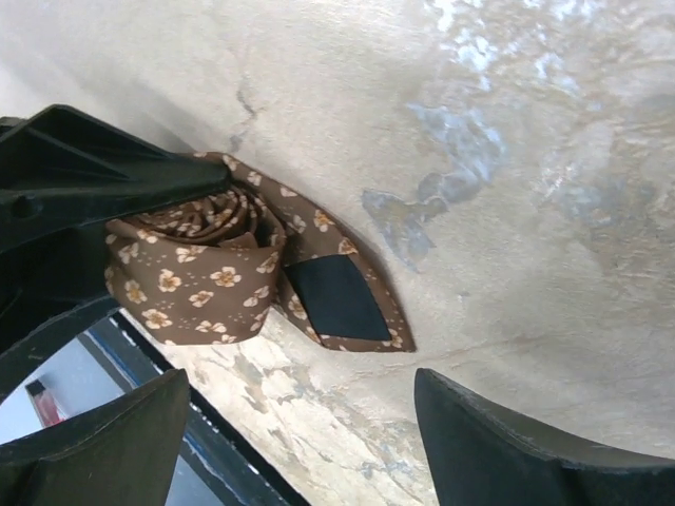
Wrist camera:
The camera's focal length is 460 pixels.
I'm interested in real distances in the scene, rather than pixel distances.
the point at [268, 101] → the point at [327, 86] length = 30 mm
depth reading for the point at [118, 315] = 394 mm
range delta the point at [268, 306] minus the point at [268, 101] = 27 mm
viewer distance to the point at [628, 261] = 122 mm
distance from the point at [118, 315] to the point at [268, 306] = 258 mm
nearer to lens (the point at [133, 429] / the point at [327, 86]) = the point at [133, 429]
